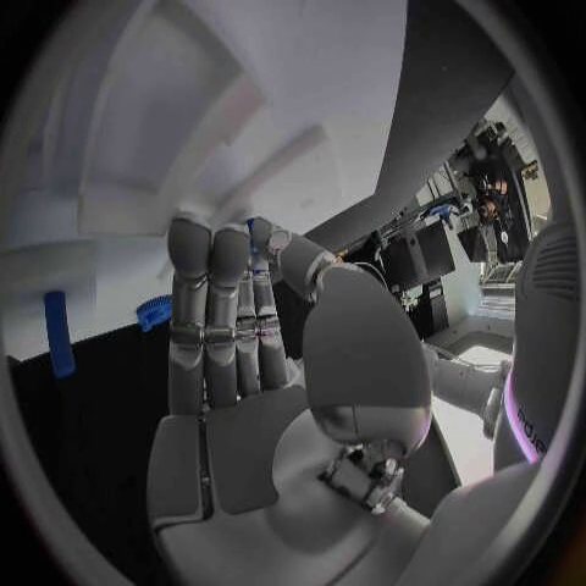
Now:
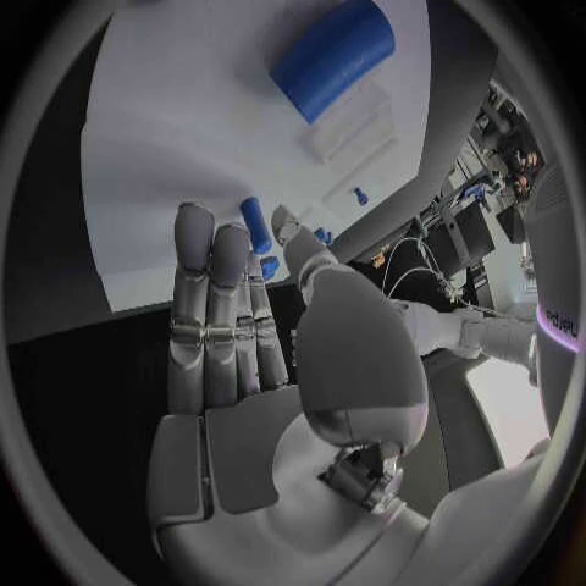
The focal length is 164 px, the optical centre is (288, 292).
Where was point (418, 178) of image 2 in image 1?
[377, 195]
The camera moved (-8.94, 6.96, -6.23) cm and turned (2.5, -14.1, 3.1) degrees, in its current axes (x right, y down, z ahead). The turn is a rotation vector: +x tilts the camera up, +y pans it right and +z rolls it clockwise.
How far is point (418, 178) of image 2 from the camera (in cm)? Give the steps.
In image 1: (377, 195)
Lens distortion: too large to triangulate
Depth by eye ~ 24.8 cm
